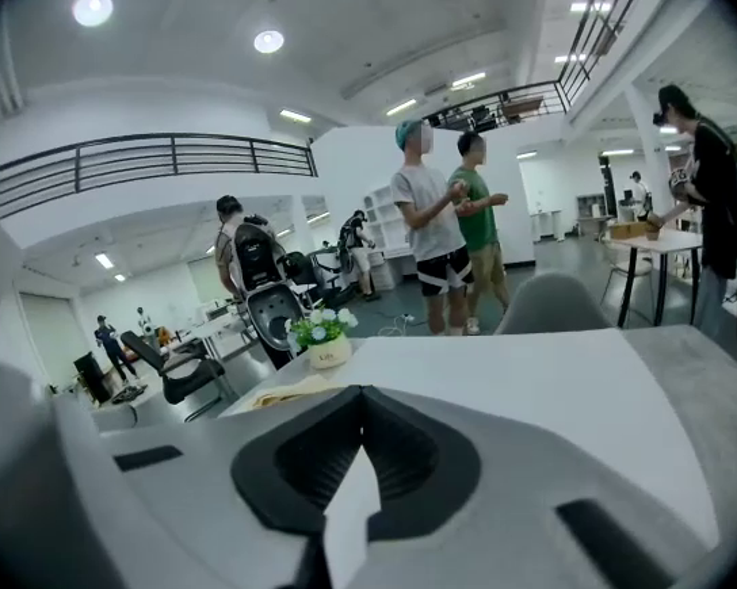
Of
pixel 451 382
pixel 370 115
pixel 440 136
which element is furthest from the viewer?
pixel 370 115

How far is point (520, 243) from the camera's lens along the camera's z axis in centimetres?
288.0

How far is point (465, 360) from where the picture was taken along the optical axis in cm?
45.4

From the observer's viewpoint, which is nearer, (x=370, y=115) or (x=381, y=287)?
(x=381, y=287)

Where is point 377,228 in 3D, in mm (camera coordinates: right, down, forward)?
(183, -1345, 4014)

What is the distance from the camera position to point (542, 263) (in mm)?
2916

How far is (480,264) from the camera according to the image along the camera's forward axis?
5.096 ft

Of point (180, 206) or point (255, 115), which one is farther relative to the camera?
point (255, 115)

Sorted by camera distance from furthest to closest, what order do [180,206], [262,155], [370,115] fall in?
[370,115]
[262,155]
[180,206]

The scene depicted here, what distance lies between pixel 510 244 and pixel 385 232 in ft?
7.519

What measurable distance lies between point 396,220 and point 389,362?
366.7 centimetres

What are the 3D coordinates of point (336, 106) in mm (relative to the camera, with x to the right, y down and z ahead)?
(-996, -6139, 5143)

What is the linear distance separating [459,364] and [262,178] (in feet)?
14.508

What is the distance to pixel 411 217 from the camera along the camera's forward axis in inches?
43.40

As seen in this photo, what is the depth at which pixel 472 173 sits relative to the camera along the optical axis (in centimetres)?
135.4

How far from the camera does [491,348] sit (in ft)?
1.512

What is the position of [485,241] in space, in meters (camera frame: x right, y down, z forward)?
(0.934, -0.413, 1.478)

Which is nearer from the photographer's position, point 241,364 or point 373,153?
point 241,364

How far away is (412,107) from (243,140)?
6137 mm

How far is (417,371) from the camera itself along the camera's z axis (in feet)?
1.541

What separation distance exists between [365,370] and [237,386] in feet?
7.033

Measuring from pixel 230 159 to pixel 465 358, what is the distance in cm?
459.2

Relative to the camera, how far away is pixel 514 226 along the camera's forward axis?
286.4cm
